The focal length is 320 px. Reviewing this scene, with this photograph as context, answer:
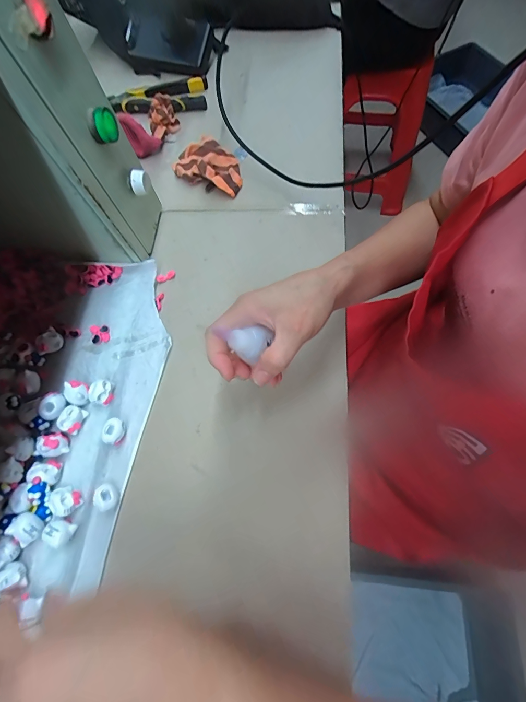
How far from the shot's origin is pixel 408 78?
0.89m

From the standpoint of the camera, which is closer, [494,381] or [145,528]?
[494,381]

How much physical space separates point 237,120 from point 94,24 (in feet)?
1.35

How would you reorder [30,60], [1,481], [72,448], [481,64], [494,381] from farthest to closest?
1. [481,64]
2. [72,448]
3. [1,481]
4. [30,60]
5. [494,381]

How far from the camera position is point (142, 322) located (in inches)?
14.79

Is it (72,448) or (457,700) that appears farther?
(457,700)

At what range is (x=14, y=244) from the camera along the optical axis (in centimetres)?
41.6

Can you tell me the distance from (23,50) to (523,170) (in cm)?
34.2

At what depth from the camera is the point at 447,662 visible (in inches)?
31.04

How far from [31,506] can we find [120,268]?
26.4 cm

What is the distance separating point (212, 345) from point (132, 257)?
0.20m

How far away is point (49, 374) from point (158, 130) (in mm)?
385

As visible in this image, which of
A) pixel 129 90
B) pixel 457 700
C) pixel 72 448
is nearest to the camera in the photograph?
pixel 72 448

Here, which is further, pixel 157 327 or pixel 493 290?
pixel 157 327

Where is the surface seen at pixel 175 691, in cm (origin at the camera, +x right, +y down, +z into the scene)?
(-4.3, 16.9, 15.8)

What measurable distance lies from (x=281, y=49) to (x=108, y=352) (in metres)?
0.60

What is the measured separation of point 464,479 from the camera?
0.988 ft

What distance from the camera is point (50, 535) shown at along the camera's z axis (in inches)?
10.77

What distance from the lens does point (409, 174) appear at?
1.20m

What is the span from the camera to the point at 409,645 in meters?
0.82

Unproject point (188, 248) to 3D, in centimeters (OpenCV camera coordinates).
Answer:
(-9.7, -13.3, 41.3)

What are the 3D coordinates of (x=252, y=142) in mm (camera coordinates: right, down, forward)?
(-17, -358, 546)

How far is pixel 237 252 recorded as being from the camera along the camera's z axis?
42.2cm
